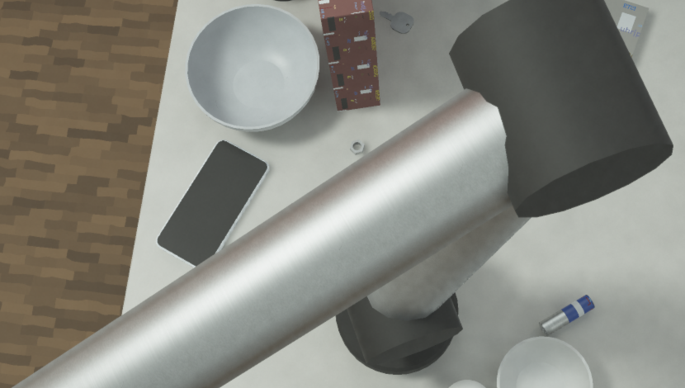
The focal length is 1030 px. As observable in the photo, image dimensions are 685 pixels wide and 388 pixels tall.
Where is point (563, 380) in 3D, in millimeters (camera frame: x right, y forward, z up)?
(252, 1180, -212)

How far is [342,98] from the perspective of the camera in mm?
1255

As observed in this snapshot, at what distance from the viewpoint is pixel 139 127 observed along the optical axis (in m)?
2.202

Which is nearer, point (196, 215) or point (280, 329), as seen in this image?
point (280, 329)

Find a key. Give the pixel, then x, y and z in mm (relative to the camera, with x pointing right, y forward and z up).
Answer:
(399,21), at (72, 1321, 220)

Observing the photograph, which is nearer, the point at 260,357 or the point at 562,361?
the point at 260,357

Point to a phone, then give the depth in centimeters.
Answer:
[213,204], 126.1 centimeters

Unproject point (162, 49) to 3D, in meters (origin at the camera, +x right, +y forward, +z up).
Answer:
(-0.391, 2.251, 0.314)

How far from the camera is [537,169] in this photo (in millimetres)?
629

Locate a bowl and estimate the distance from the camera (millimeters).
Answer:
(252, 68), 1314 millimeters

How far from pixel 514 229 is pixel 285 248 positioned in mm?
204

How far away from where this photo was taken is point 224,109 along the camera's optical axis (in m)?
1.290

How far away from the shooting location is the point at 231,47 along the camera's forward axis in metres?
1.312

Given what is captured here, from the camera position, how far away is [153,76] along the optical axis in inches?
87.95

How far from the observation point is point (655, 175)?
1246 mm

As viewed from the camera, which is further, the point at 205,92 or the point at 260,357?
the point at 205,92

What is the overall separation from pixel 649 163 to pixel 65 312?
1641mm

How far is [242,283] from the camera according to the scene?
27.22 inches

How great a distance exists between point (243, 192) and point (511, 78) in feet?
2.188

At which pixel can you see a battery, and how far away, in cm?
[566,314], 118.6 cm

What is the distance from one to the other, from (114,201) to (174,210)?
936mm
